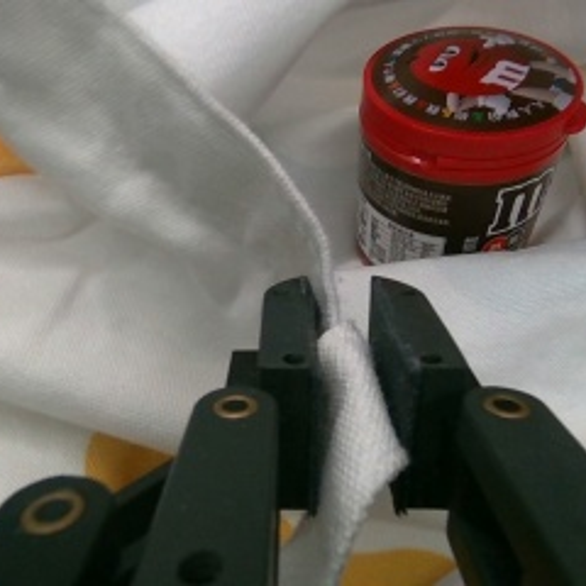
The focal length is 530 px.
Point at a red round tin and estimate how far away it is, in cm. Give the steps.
Location: (474, 108)
Edge pixels: (361, 143), (562, 148)
Size in pixels = sqrt((562 - 361)^2 + (148 - 143)^2) = 201 px
Actual size ≈ 5.7 cm
Distance from the camera = focal length * actual size / size in pixels = 530 * 5.7 / 201 = 15.0 cm
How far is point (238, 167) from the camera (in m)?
0.097
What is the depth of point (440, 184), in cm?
15.3
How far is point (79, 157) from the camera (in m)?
0.104
